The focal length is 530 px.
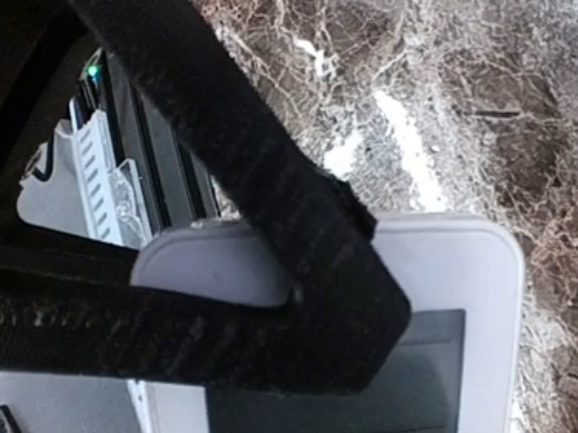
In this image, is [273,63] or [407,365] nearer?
[407,365]

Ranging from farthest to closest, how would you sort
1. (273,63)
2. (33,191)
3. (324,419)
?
(33,191), (273,63), (324,419)

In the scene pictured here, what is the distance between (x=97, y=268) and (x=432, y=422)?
2.21 inches

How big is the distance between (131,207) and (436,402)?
0.27 metres

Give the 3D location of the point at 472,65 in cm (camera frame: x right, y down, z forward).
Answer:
(6.7, -5.7, 18.2)

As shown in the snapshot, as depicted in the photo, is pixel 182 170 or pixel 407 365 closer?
pixel 407 365

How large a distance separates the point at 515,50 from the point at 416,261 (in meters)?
0.14

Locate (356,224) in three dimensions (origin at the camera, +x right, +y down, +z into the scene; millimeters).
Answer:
(8, 1, 64)

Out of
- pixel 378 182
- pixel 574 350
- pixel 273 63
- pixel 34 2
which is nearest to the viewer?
pixel 34 2

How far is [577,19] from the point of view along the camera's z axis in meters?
0.16

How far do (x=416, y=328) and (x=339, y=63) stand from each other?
17.4 cm

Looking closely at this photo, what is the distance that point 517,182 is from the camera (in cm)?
17.1

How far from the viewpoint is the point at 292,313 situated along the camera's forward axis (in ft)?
0.20

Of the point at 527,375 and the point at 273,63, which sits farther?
the point at 273,63

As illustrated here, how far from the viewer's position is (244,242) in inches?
2.57

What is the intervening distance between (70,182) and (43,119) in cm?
32.3

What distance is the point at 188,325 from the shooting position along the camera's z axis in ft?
0.18

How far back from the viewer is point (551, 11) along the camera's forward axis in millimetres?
163

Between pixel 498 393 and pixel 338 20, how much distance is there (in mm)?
189

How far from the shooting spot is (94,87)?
0.36 metres

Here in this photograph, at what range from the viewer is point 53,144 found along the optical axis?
1.293 ft

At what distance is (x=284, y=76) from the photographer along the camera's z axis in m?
0.24

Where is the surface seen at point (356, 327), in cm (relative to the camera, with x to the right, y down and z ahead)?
(0.8, 1.3, 6.3)
